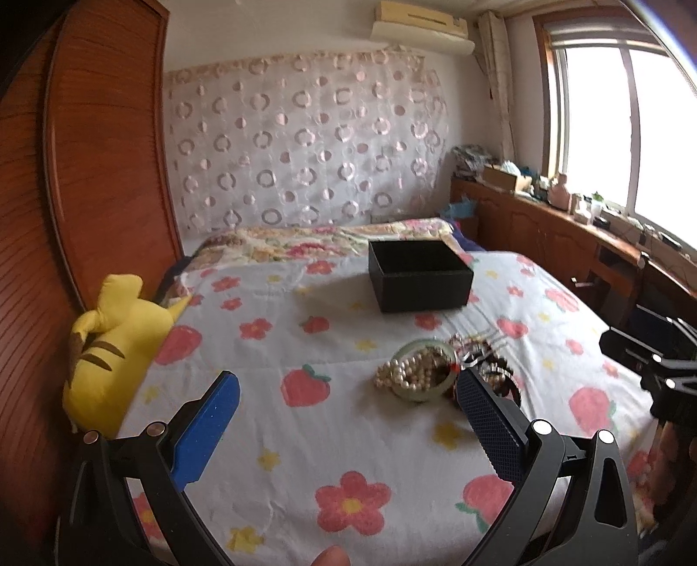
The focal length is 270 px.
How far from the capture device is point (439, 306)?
0.35 m

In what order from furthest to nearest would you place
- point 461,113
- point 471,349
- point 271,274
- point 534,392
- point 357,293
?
1. point 461,113
2. point 271,274
3. point 357,293
4. point 471,349
5. point 534,392

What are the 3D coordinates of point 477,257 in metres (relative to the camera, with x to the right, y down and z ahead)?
(0.267, -0.079, 0.505)

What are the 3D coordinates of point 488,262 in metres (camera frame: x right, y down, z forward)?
(0.283, -0.068, 0.487)

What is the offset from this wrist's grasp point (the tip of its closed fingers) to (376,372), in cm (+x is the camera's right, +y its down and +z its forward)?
(3.0, 4.3, 13.5)

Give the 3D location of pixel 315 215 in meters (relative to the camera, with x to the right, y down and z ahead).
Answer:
(-0.265, -0.662, 2.129)

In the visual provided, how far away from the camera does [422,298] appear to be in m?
0.34

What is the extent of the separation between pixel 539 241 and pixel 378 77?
1689 mm

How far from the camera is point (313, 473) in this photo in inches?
6.83

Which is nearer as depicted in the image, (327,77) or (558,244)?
(558,244)

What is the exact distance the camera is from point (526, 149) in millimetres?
1567

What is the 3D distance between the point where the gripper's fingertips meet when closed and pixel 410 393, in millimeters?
124

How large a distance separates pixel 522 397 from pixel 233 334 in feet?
1.13

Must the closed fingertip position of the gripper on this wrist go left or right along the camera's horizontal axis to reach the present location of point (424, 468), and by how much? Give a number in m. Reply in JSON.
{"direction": "right", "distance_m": 0.061}

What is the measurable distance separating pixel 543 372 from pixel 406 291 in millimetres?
201

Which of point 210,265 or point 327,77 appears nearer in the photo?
point 210,265

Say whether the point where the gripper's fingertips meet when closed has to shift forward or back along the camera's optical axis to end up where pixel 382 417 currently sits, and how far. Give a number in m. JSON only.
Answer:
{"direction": "forward", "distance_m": 0.088}

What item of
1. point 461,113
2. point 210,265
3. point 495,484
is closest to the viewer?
point 495,484

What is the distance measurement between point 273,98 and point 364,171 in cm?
95.5

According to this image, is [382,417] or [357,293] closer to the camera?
[382,417]

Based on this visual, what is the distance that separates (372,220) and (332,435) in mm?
2183

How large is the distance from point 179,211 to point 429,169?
2.15 m

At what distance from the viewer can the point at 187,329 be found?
0.33 meters

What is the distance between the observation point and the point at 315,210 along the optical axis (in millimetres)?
2111

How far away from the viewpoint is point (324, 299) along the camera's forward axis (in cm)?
38.5

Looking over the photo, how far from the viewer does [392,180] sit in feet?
6.75

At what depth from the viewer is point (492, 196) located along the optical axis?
1656mm
